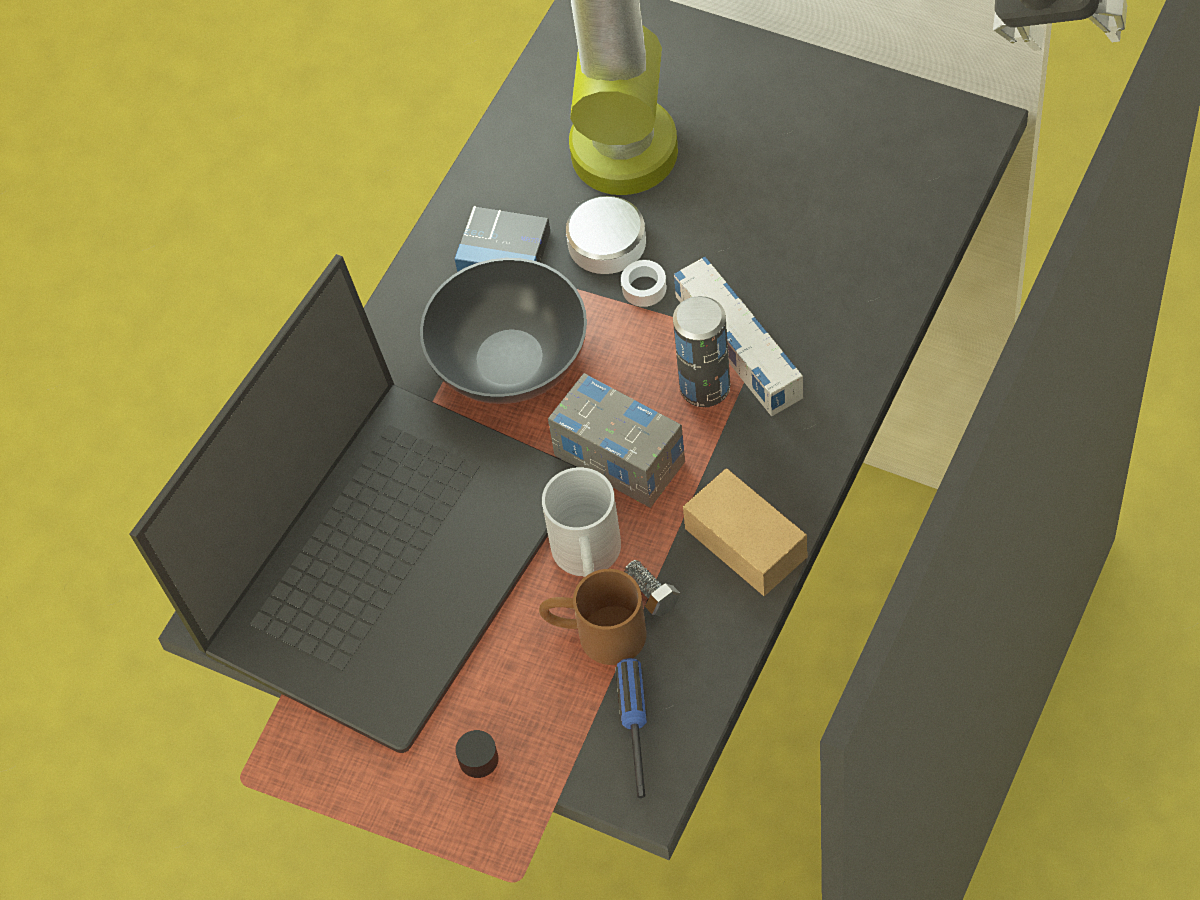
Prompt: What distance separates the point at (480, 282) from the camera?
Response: about 2.64m

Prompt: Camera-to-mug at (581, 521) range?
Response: about 2.51m

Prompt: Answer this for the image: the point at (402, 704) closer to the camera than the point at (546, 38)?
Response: yes

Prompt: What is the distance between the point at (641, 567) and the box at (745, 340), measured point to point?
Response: about 0.28m

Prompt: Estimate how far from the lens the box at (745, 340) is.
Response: about 2.57m

